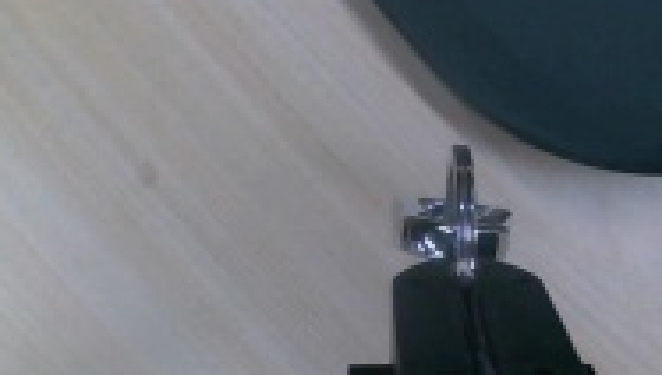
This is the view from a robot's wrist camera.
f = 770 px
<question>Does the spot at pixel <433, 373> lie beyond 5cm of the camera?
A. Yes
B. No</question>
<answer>A</answer>
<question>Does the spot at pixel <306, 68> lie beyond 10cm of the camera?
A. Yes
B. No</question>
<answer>A</answer>
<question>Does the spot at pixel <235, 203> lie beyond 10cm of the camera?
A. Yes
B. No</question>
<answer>A</answer>
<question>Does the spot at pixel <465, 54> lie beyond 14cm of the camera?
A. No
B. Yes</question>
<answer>B</answer>
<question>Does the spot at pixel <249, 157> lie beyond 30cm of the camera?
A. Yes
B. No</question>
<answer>B</answer>
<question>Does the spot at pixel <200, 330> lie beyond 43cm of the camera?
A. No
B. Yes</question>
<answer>A</answer>
